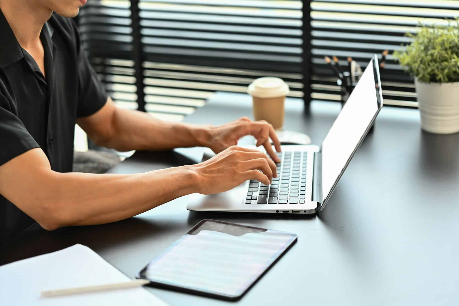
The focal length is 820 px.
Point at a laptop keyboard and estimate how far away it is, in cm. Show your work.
Position in the image: (282, 182)
Endpoints: (245, 203), (307, 158)
Apparent size = √((307 - 245)² + (203 - 158)²) = 77 px
True size ≈ 13.7 cm
Distance = focal length · true size / apparent size = 820 · 13.7 / 77 = 145.9 cm
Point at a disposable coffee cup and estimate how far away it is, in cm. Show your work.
Position in the image: (269, 99)
Endpoints: (264, 77), (274, 129)
Apparent size = √((274 - 264)² + (129 - 77)²) = 53 px
True size ≈ 11.4 cm
Distance = focal length · true size / apparent size = 820 · 11.4 / 53 = 176.4 cm
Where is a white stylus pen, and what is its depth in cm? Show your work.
Position in the image: (94, 288)
Endpoints: (41, 295), (148, 282)
Apparent size = √((148 - 41)² + (295 - 282)²) = 108 px
True size ≈ 15.8 cm
Distance = focal length · true size / apparent size = 820 · 15.8 / 108 = 120.0 cm
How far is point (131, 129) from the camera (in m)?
1.738
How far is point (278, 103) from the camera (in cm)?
177.8
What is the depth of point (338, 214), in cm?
140.7
